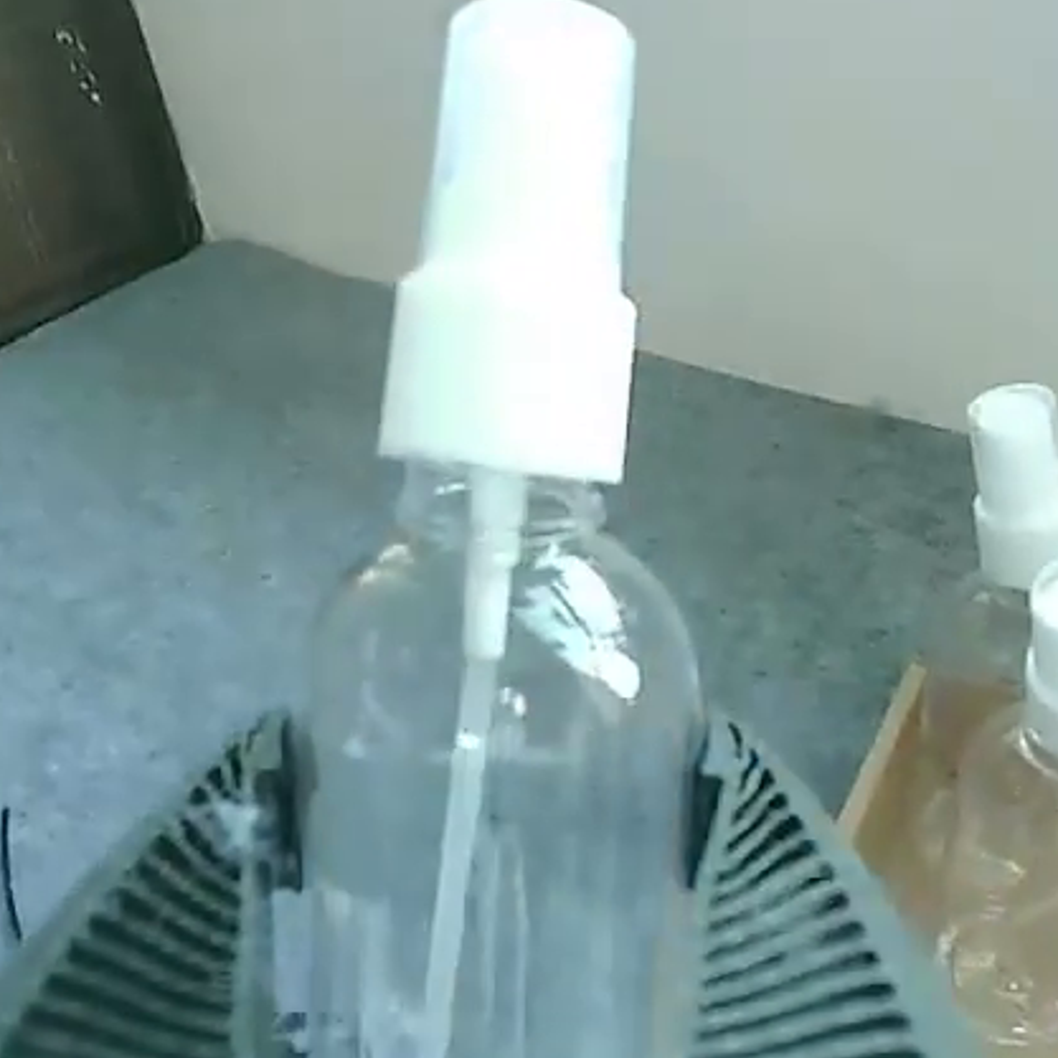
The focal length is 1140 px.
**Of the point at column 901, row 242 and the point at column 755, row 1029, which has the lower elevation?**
point at column 901, row 242

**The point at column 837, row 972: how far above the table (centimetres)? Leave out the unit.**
20.5

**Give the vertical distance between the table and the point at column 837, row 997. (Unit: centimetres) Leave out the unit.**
20.5

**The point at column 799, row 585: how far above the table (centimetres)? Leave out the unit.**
0.0

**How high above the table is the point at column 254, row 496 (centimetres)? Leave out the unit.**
0.0

